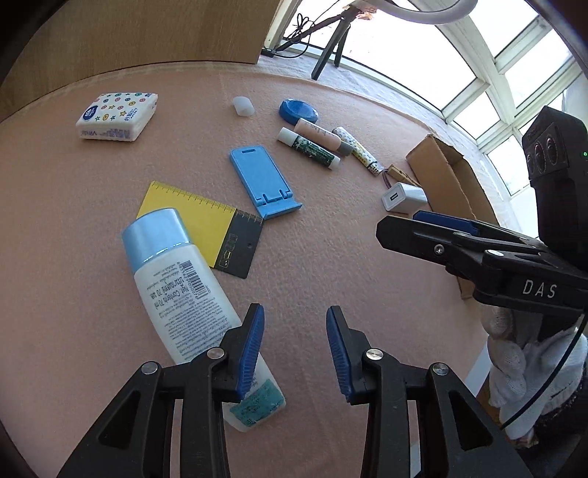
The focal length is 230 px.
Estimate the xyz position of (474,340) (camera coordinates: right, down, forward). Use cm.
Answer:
(27.2, 13.6, 24.2)

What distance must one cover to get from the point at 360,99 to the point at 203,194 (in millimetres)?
391

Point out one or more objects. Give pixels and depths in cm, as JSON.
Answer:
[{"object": "yellow ruler", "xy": [204, 224], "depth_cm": 15.5}]

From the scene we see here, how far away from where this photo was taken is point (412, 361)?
0.600 ft

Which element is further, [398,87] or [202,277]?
[398,87]

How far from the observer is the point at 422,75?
551 millimetres

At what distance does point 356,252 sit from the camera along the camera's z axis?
20.3 cm

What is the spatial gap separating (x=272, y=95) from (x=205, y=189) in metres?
0.192

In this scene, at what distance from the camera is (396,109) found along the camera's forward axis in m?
0.434

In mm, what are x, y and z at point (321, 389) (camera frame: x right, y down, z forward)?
(19, 102, 143)

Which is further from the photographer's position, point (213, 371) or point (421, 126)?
point (421, 126)

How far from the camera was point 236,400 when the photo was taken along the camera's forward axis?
0.064m

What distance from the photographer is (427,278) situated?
235mm

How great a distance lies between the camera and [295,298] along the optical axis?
0.163 m

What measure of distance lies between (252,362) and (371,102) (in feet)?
1.679

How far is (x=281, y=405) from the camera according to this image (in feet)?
0.378

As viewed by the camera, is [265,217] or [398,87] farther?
[398,87]

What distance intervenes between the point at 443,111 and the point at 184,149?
1.141 meters
